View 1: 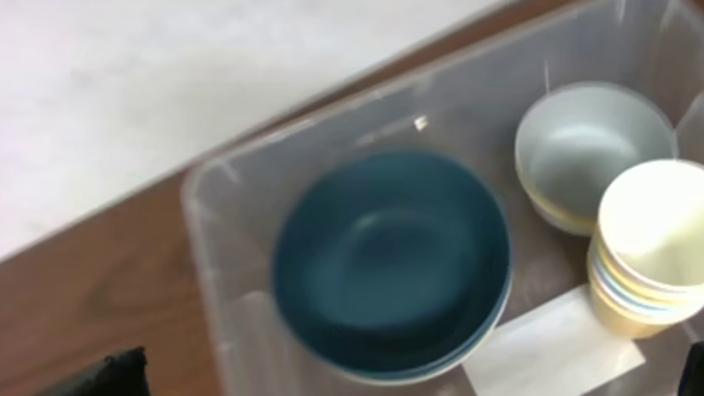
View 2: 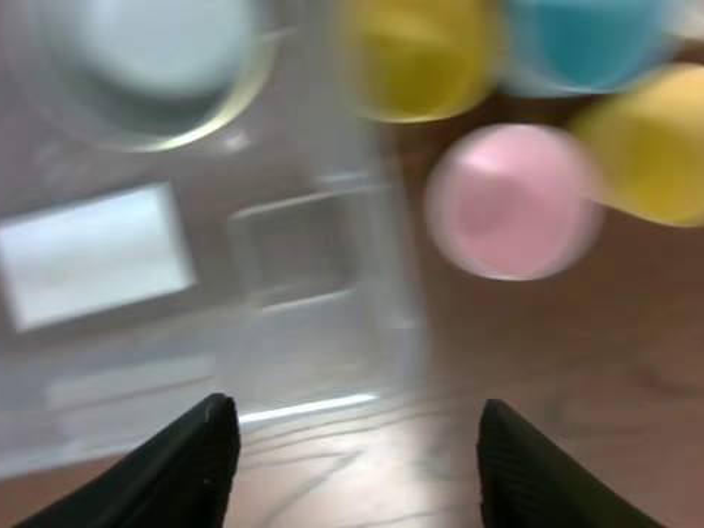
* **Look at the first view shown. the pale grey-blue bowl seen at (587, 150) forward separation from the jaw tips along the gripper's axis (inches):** 14.4
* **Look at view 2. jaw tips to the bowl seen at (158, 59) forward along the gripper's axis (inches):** 9.6
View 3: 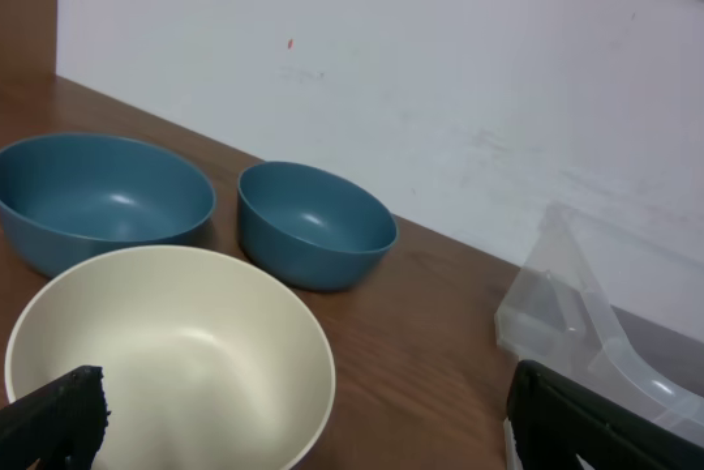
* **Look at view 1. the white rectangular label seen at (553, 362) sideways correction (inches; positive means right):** +4.5
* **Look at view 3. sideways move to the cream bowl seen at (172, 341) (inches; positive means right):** -3.4
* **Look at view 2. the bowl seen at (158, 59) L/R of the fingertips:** left
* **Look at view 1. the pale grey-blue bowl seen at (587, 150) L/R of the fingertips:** right
